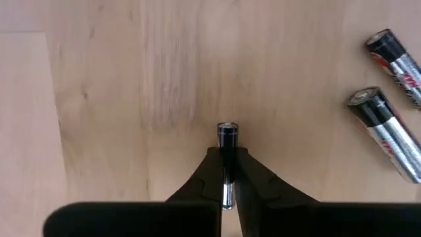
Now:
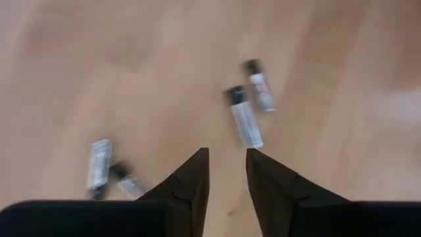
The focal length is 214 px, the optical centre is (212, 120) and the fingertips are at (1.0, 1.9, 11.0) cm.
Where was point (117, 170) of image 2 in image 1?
out of view
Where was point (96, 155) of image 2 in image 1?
out of view
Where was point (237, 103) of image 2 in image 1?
[382, 122]
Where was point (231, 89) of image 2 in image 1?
[360, 101]
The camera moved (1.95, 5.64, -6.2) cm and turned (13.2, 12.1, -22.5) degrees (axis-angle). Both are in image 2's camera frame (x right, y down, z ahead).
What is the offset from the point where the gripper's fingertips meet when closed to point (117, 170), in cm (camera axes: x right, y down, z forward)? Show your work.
In image 1: out of view, so can't triangulate
Depth ~ 14.7 cm
Right of the camera = (x - centre x) * depth / focal length = (117 - 212) * 14.7 / 214 = -6.5 cm
Down from the camera = (y - centre y) * depth / focal length = (170 - 120) * 14.7 / 214 = 3.4 cm
Offset = (right, down, depth) - fingertips = (-6.5, 3.4, 14.7) - (1.0, 1.9, 11.0) = (-7.5, 1.5, 3.7) cm
Between the fingers? no
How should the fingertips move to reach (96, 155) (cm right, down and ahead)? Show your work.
In image 1: out of view, so can't triangulate
Depth ~ 14.4 cm
Right of the camera = (x - centre x) * depth / focal length = (96 - 212) * 14.4 / 214 = -7.8 cm
Down from the camera = (y - centre y) * depth / focal length = (155 - 120) * 14.4 / 214 = 2.4 cm
Offset = (right, down, depth) - fingertips = (-7.8, 2.4, 14.4) - (1.0, 1.9, 11.0) = (-8.8, 0.5, 3.4) cm
Between the fingers? no
